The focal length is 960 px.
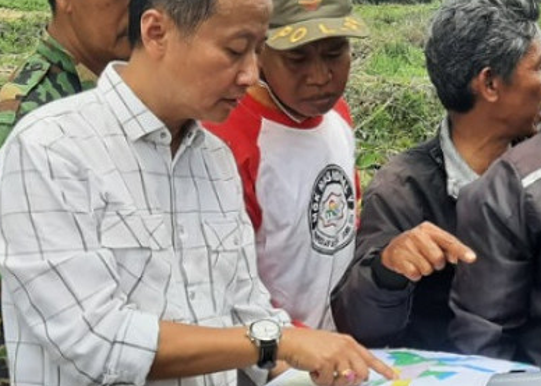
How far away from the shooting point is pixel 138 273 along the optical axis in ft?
5.35

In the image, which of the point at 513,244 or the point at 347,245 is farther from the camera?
the point at 347,245

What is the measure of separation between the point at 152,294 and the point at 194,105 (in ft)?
1.10

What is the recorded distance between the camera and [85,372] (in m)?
1.54

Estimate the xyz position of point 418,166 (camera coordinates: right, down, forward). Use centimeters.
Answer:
(33, -6, 214)

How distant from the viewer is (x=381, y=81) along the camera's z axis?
10.5 m

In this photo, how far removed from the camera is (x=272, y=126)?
85.2 inches

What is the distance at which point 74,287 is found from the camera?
1.54 meters

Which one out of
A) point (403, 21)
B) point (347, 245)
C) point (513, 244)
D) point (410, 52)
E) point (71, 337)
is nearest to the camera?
point (71, 337)

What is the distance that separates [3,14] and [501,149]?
27.3 meters

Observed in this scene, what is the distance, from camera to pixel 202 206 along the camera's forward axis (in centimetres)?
177

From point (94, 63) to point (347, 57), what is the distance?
1.96 ft

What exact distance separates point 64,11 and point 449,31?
35.2 inches

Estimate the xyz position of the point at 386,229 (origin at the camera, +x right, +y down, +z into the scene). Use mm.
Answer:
(254, 79, 2083)

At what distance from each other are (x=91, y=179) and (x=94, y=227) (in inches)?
3.2

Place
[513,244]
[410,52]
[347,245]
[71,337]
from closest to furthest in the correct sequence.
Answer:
[71,337] → [513,244] → [347,245] → [410,52]

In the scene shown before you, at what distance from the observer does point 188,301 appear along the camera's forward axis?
1702 mm

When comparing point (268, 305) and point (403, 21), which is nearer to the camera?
point (268, 305)

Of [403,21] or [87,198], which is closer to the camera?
[87,198]

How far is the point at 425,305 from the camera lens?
2.16m

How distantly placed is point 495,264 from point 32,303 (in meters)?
0.86

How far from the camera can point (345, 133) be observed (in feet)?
7.68

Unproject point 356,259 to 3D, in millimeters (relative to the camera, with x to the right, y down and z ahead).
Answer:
(185, 144, 2064)
